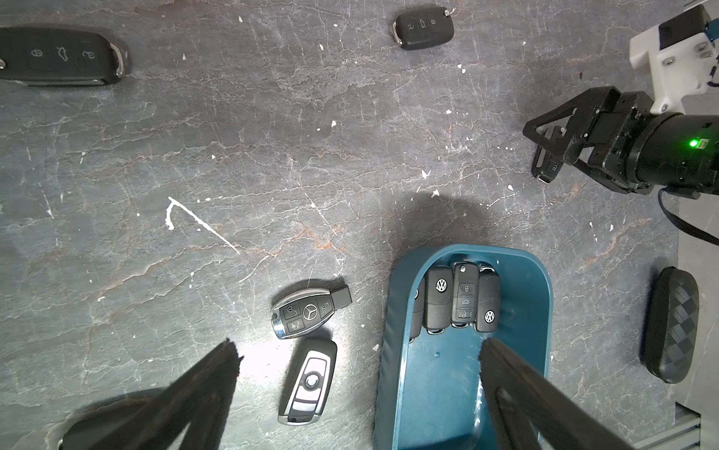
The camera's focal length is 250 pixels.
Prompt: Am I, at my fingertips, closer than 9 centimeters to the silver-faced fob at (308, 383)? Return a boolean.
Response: False

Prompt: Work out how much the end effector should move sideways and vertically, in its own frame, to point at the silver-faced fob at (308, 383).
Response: Left 4.5 centimeters and down 13.9 centimeters

